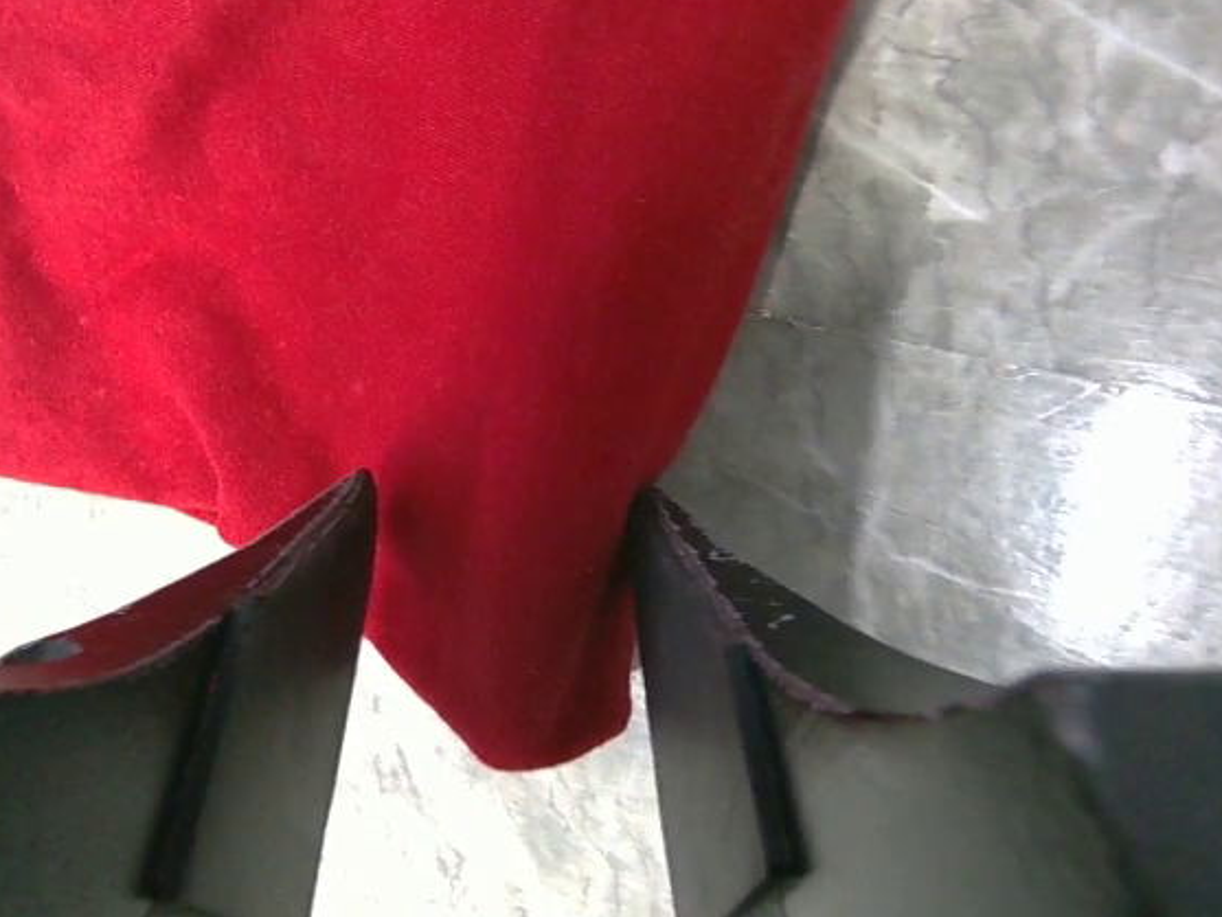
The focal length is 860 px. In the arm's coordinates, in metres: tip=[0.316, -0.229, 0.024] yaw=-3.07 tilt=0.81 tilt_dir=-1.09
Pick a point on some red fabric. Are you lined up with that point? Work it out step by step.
Red fabric: at (259, 185)
Spot straight below the gripper: (502, 502)
Offset right in the picture ≈ -0.046 m
Offset up in the picture ≈ 0.054 m
Picture right, in the arm's axes = (cos(yaw), sin(yaw)) = (cos(-3.07), sin(-3.07)) = (-0.997, -0.072)
Picture up, in the arm's axes = (-sin(yaw), cos(yaw)) = (0.072, -0.997)
Move = offset right · picture right + offset up · picture up = -0.046 · (-0.997, -0.072) + 0.054 · (0.072, -0.997) = (0.050, -0.051) m
Target = tip + move = (0.316, -0.229) + (0.050, -0.051) = (0.366, -0.280) m
Length of the move = √(0.050² + (-0.051)²) = 0.071 m
Lined up (within 0.02 m)? 0.071 ≥ 0.02, so no
